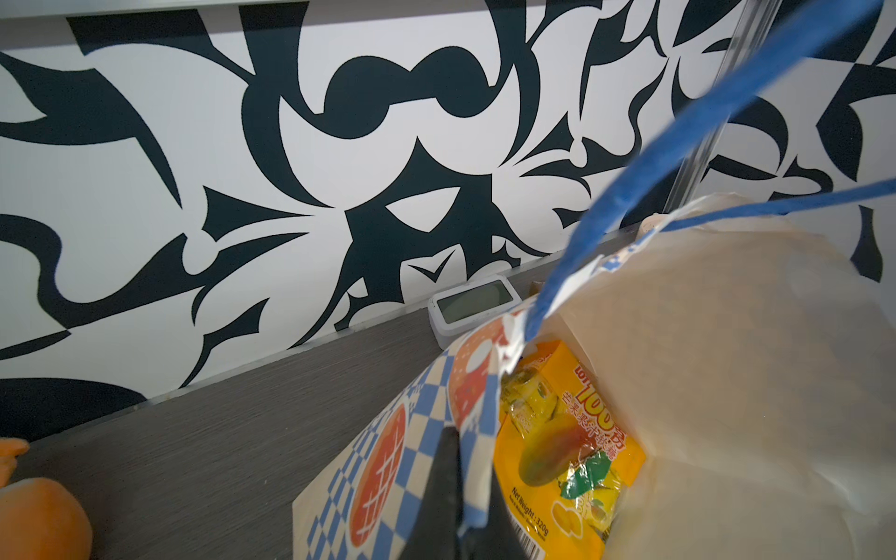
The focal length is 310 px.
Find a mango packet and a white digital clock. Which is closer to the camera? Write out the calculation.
Mango packet: pixel (567, 459), depth ≈ 24.1 cm
White digital clock: pixel (465, 306), depth ≈ 46.8 cm
Depths: 24.1 < 46.8
Closer: mango packet
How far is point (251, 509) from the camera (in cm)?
32.8
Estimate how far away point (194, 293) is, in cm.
40.8
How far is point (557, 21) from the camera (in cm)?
42.9
